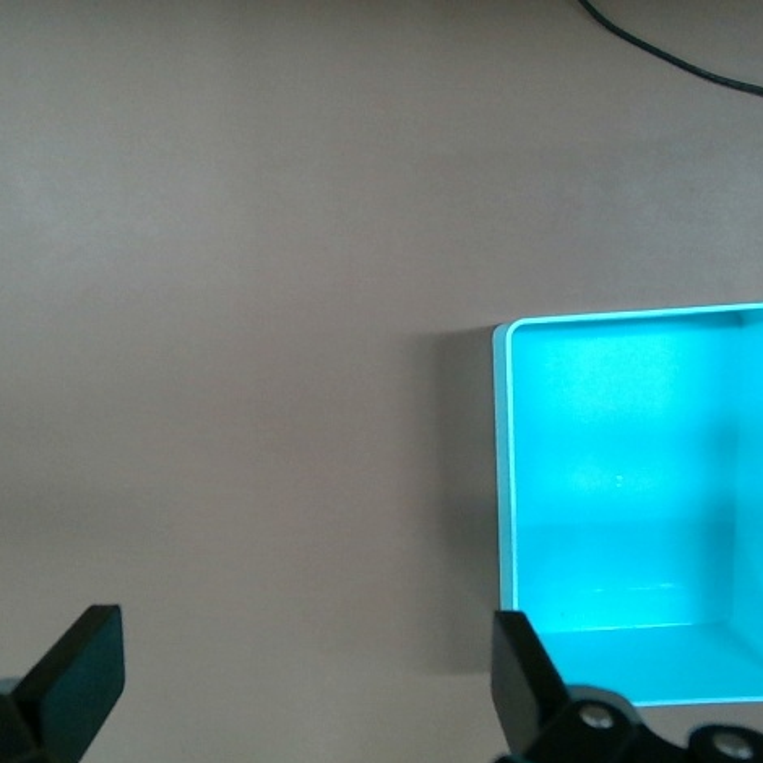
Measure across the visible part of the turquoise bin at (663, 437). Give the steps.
Actual size ≈ 32.3 cm
Opposite edges: (664, 311), (675, 704)
Size in pixels = √((675 − 664)² + (704 − 311)²) = 393 px
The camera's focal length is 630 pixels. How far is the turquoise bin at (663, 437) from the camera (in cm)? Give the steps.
Depth = focal length × actual size / size in pixels = 630 × 32.3 / 393 = 51.8 cm
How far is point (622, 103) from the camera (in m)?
0.523
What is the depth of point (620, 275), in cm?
54.5
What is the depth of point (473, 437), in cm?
56.9
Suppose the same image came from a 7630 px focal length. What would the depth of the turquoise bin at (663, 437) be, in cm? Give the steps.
Depth = focal length × actual size / size in pixels = 7630 × 32.3 / 393 = 627.1 cm
